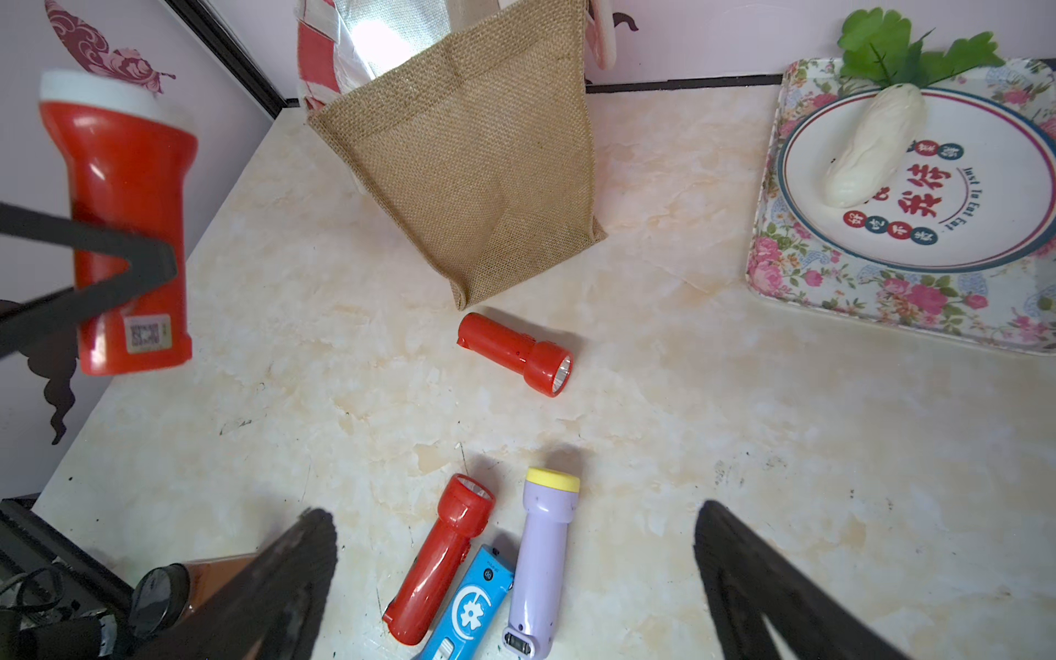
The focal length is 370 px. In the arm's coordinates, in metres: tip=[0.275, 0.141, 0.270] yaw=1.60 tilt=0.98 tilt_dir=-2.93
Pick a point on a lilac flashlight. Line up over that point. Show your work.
Lilac flashlight: pixel (551, 489)
Spot straight below the gripper: (597, 531)
Offset right in the picture ≈ -0.030 m
Offset up in the picture ≈ 0.028 m
Picture right, in the arm's axes = (cos(yaw), sin(yaw)) = (cos(1.60), sin(1.60)) = (-0.029, 1.000)
Picture up, in the arm's axes = (-sin(yaw), cos(yaw)) = (-1.000, -0.029)
Move = offset right × picture right + offset up × picture up = -0.030 × (-0.029, 1.000) + 0.028 × (-1.000, -0.029) = (-0.027, -0.031) m
Goal = tip + move = (0.275, 0.141) + (-0.027, -0.031) = (0.248, 0.110) m
Length of the move = √((-0.027)² + (-0.031)²) = 0.041 m
Lined up before moving (within 0.02 m)? 0.041 ≥ 0.02, so no
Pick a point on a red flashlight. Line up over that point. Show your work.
Red flashlight: pixel (467, 500)
Spot straight below the gripper: (597, 531)
Offset right in the picture ≈ -0.102 m
Offset up in the picture ≈ 0.021 m
Picture right, in the arm's axes = (cos(yaw), sin(yaw)) = (cos(1.60), sin(1.60)) = (-0.029, 1.000)
Picture up, in the arm's axes = (-sin(yaw), cos(yaw)) = (-1.000, -0.029)
Move = offset right × picture right + offset up × picture up = -0.102 × (-0.029, 1.000) + 0.021 × (-1.000, -0.029) = (-0.018, -0.103) m
Goal = tip + move = (0.275, 0.141) + (-0.018, -0.103) = (0.257, 0.038) m
Length of the move = √((-0.018)² + (-0.103)²) = 0.105 m
Lined up before moving (within 0.02 m)? 0.105 ≥ 0.02, so no
